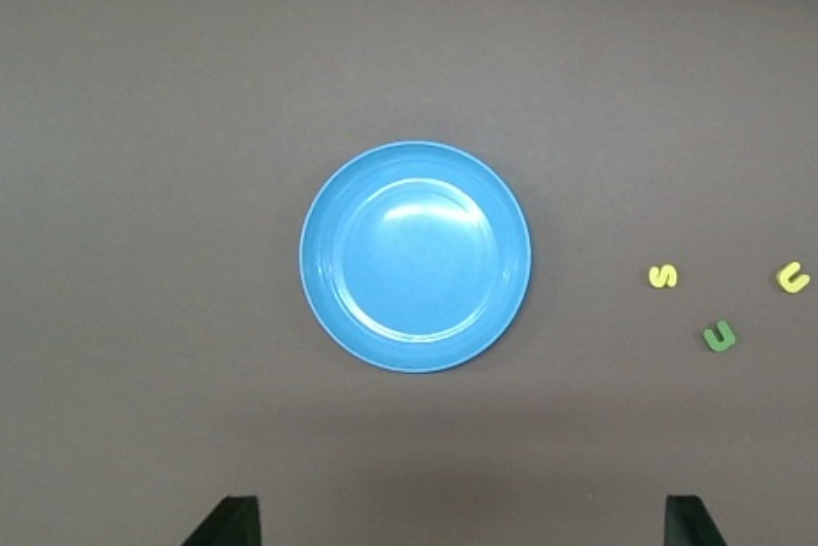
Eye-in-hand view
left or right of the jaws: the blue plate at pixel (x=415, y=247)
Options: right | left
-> left
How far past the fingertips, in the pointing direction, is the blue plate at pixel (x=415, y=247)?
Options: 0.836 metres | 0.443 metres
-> 0.443 metres
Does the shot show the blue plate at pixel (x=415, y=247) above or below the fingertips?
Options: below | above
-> above
